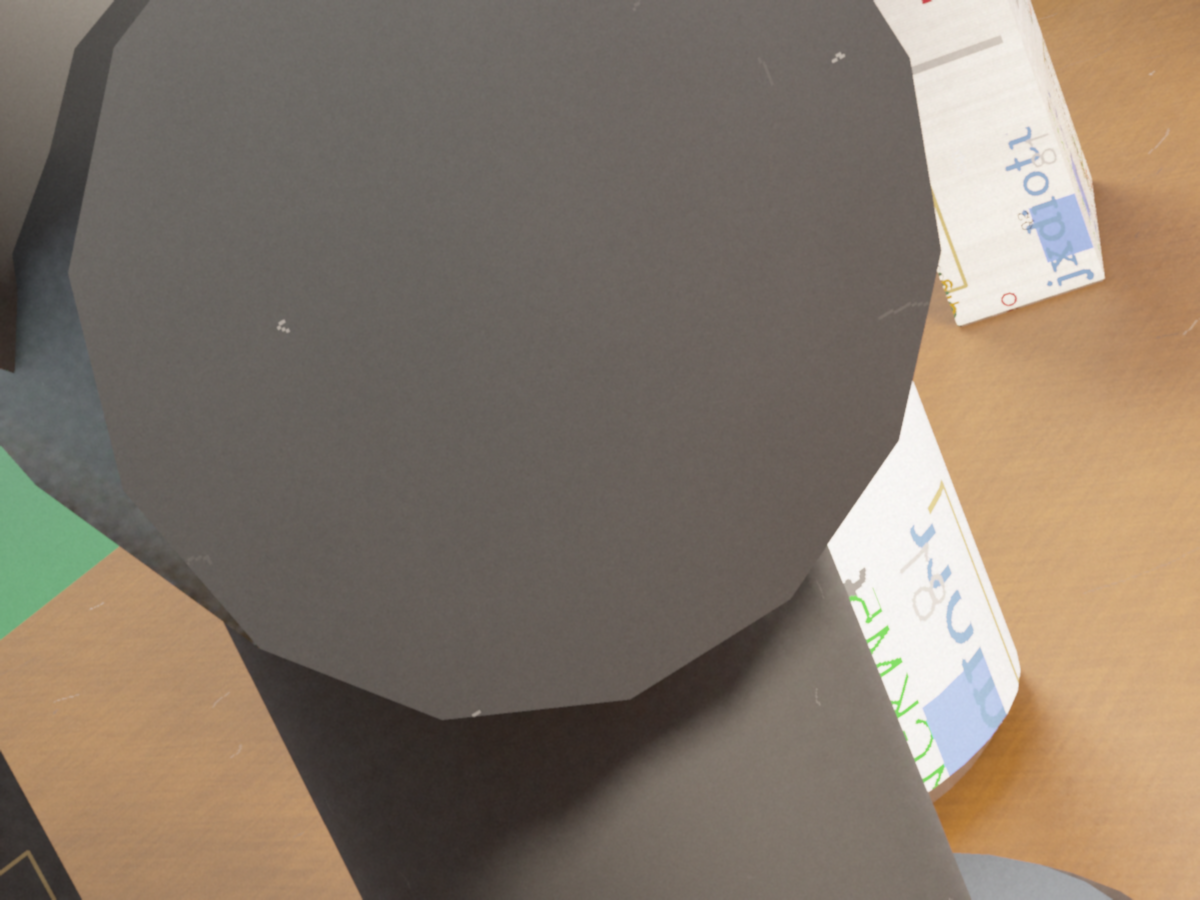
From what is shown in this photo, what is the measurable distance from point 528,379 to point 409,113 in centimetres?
2.5

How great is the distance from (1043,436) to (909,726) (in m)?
0.148

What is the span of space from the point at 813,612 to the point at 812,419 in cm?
3.2

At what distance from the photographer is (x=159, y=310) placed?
197 mm

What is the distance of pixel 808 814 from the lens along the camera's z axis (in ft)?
0.808

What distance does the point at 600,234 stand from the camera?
0.697 ft

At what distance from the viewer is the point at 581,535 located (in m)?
0.216

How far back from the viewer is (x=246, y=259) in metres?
0.199

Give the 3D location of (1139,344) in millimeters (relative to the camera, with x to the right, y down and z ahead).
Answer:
(122, -24, 551)

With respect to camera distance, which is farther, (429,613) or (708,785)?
(708,785)

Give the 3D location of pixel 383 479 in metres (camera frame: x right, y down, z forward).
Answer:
(-0.018, 0.002, 0.207)

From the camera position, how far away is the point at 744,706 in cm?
24.1

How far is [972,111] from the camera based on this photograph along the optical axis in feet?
1.918

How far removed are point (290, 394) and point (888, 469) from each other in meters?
0.199

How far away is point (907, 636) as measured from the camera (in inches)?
15.36

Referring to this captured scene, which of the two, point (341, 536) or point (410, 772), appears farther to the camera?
point (410, 772)

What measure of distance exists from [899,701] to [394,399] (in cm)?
20.0

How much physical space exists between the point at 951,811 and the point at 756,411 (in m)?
0.193

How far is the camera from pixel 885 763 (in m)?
0.258

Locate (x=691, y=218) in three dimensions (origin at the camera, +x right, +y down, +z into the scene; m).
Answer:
(0.008, -0.020, 0.216)
